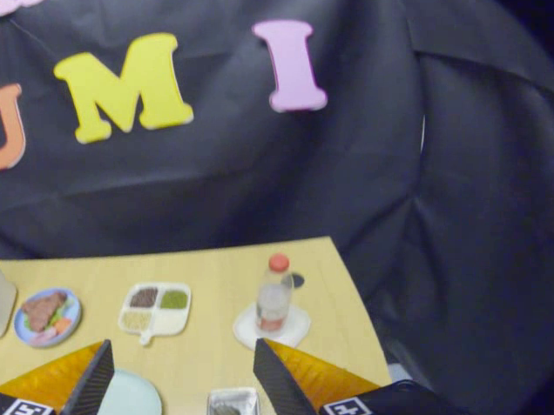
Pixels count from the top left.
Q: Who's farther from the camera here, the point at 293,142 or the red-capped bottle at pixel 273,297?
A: point at 293,142
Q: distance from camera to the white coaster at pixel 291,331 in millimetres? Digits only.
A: 517
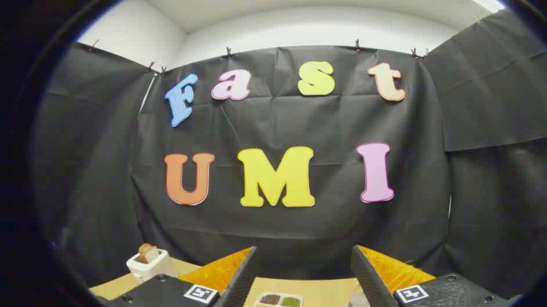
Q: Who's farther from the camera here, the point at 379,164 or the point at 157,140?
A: point at 157,140
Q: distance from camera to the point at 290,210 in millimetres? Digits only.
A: 755
